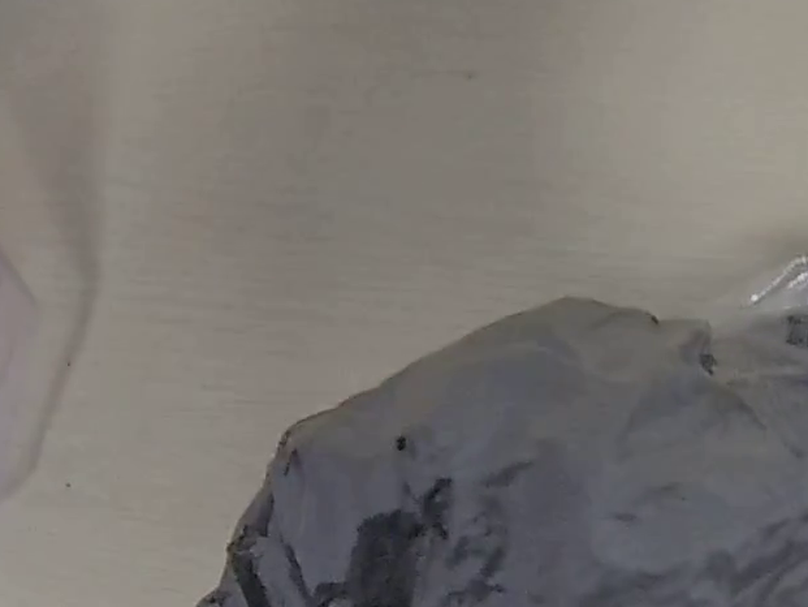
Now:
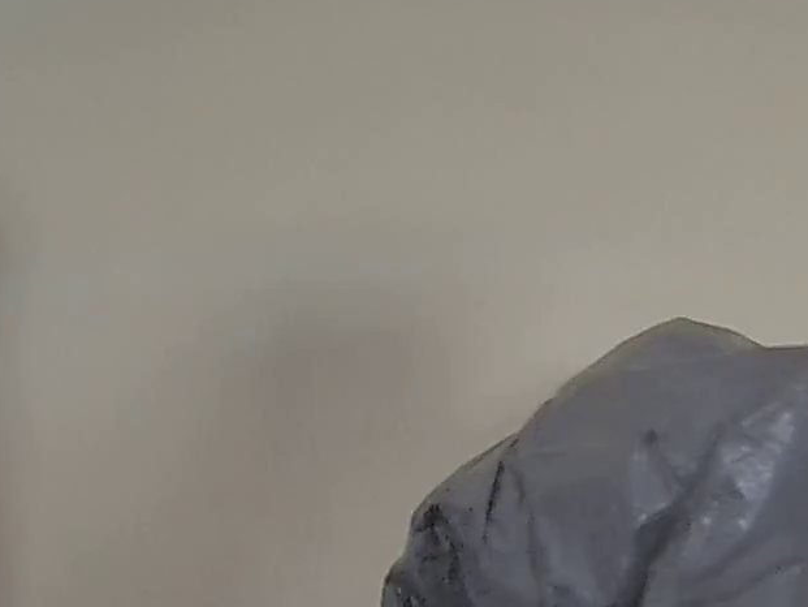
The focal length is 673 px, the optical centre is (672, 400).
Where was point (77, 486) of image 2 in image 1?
[172, 31]
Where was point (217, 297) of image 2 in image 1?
out of view
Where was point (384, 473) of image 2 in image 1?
[490, 3]
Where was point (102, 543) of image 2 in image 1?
[194, 78]
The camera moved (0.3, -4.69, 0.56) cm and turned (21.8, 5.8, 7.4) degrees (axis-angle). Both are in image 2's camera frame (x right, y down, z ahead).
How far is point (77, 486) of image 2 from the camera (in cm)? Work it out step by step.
In image 1: (172, 31)
Lens distortion: too large to triangulate
Estimated depth ~ 14.4 cm
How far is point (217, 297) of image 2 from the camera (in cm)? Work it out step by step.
In image 1: out of view, so can't triangulate
Estimated depth ~ 17.4 cm
